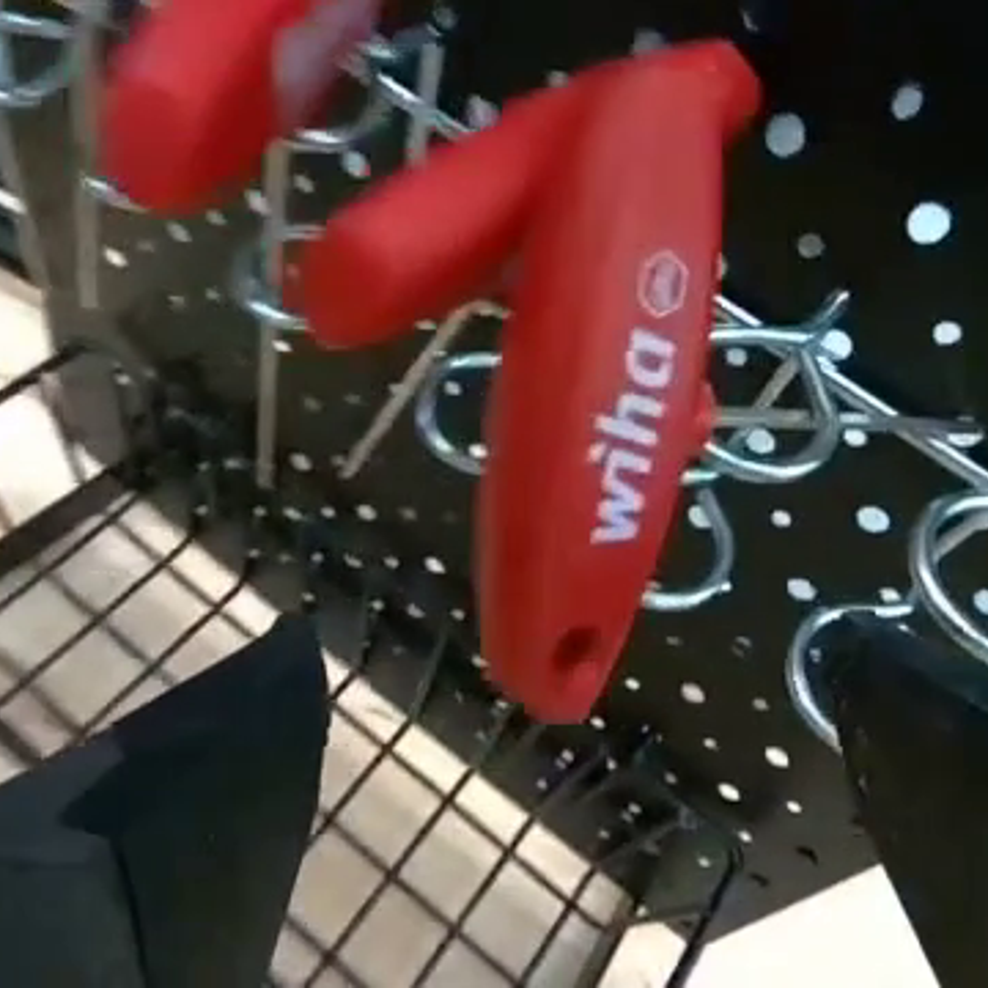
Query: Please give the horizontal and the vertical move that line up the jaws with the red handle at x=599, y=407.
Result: Just 0.1 inches right and 1.2 inches up.
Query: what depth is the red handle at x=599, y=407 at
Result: Approximately 4.0 inches.
